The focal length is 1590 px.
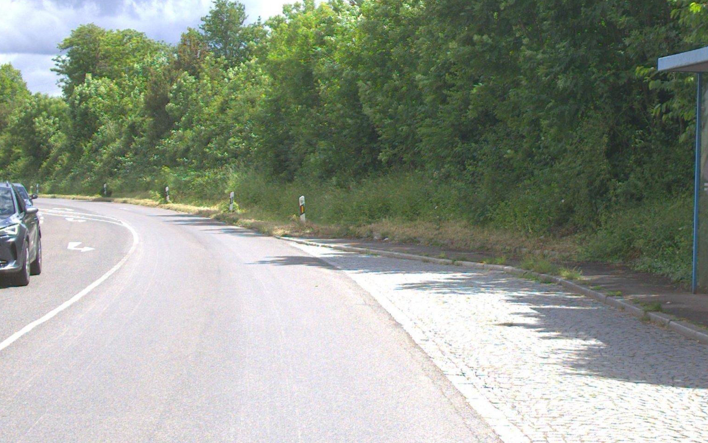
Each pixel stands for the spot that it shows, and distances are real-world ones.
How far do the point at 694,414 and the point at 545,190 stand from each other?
20721 mm

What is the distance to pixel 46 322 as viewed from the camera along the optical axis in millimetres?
17157

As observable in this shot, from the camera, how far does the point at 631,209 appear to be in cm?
2719

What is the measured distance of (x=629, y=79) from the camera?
28293 mm

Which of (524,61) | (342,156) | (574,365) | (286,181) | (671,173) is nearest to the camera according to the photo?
(574,365)

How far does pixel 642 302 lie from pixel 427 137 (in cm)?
2608

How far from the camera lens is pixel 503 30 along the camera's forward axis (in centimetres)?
3047

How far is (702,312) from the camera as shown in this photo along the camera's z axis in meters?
17.1

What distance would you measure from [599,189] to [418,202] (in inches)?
488

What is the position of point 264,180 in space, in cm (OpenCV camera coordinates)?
(-381, -174, 6756)

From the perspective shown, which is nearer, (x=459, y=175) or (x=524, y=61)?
(x=524, y=61)

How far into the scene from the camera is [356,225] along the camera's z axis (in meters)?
40.3

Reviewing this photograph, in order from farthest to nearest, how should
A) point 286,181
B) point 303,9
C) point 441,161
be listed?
point 303,9
point 286,181
point 441,161

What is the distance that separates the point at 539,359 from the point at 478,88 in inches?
988

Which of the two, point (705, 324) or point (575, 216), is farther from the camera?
point (575, 216)

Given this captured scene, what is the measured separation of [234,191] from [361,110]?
27170 mm

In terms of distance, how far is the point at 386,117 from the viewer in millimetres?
45124

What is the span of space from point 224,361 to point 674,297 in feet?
24.4

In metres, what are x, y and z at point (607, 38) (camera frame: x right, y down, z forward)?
(4.59, -3.29, 28.67)

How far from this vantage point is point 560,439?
9.44m

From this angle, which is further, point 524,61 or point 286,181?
point 286,181

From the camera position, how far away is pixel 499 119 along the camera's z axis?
37534 mm

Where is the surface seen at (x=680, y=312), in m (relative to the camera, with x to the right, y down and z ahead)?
(3.54, 0.98, 17.15)
